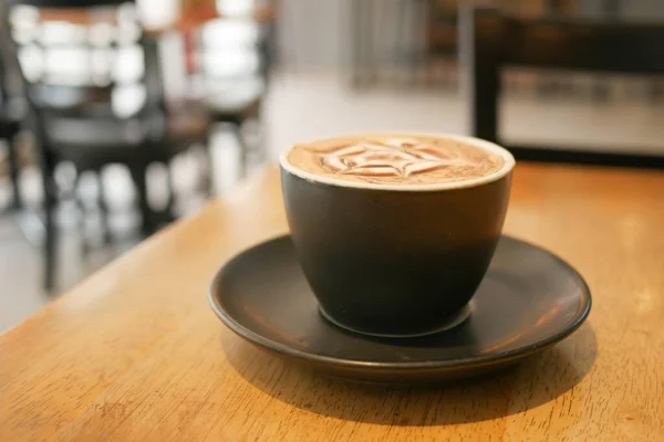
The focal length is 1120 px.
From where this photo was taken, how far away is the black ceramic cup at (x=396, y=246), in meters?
0.432 meters
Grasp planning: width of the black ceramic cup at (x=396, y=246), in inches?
3.1 inches
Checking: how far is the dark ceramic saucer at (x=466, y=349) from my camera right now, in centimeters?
44.3 centimeters
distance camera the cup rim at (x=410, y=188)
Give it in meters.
0.422 meters
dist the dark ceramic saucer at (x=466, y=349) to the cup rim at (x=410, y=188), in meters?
0.071 meters
